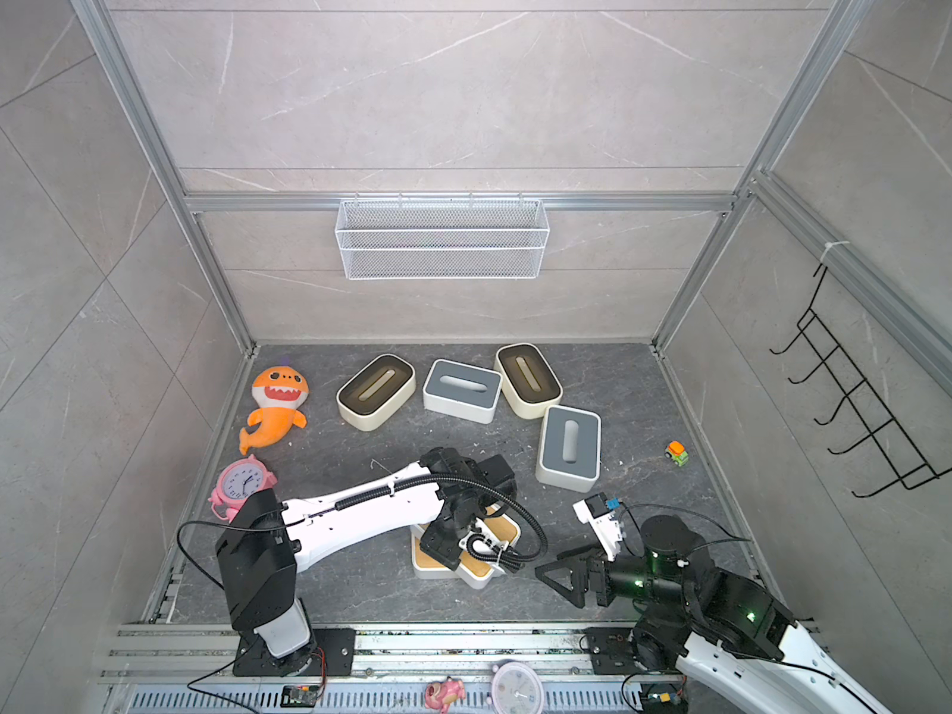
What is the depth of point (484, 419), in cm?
105.6
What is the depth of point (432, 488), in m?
0.517
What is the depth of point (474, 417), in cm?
106.0
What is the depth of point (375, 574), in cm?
83.6
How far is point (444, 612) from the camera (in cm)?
79.3
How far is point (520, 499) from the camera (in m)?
0.938
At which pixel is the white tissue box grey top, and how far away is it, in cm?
(571, 442), 99.8 cm
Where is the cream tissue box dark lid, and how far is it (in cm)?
(368, 400), 102.5 cm
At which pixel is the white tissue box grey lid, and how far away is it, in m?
(473, 391), 1.049 m
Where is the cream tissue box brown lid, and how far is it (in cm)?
(531, 385), 106.0 cm
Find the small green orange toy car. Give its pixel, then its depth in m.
(677, 451), 0.981 m
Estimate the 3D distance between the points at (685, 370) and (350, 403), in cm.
90.6
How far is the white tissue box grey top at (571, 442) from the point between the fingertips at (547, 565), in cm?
37.0
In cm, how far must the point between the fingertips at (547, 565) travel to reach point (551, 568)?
6.1
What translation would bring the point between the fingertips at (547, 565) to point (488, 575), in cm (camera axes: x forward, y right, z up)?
3.6, -9.0, -3.2
